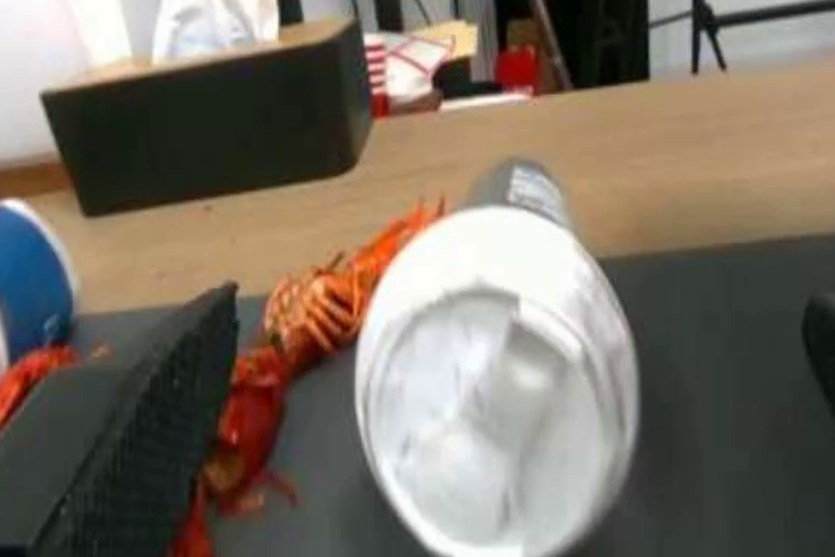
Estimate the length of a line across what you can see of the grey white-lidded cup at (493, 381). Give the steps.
True span ≈ 8.7 cm
Edge pixels: (361, 451), (624, 312)
Apparent span = √((624 - 361)² + (451 - 312)²) = 297 px
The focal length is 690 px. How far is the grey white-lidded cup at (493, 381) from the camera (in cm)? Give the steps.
Distance from the camera = focal length × true span / apparent span = 690 × 8.7 / 297 = 20.2 cm
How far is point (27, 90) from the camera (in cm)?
59.1
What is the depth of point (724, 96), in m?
0.52
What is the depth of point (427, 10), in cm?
167.9
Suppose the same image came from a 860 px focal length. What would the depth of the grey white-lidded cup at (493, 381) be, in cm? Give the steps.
Distance from the camera = focal length × true span / apparent span = 860 × 8.7 / 297 = 25.2 cm
